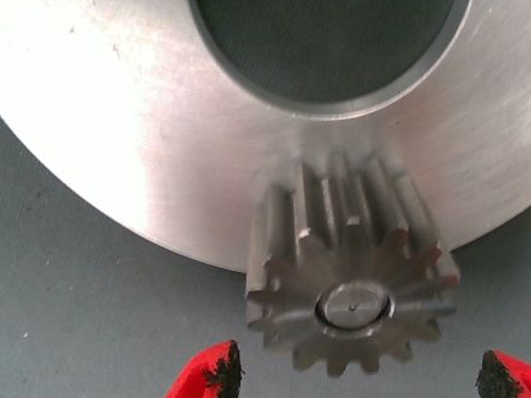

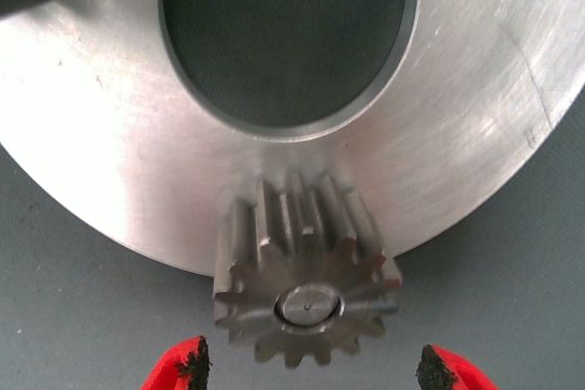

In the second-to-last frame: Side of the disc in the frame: left.
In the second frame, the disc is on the left.
